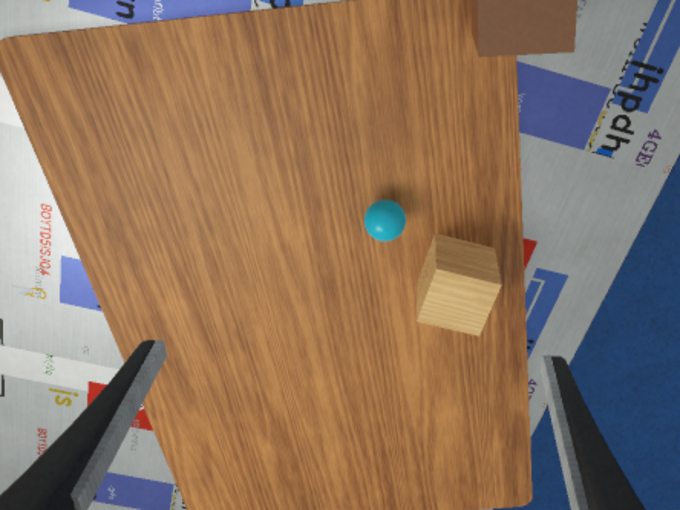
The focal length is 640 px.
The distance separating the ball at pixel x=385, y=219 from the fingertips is 282mm.
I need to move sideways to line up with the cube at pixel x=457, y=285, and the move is 34mm to the right.
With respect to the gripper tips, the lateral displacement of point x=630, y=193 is 152mm to the right.
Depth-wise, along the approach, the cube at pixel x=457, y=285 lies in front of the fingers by 239mm.
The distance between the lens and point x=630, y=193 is 435mm.
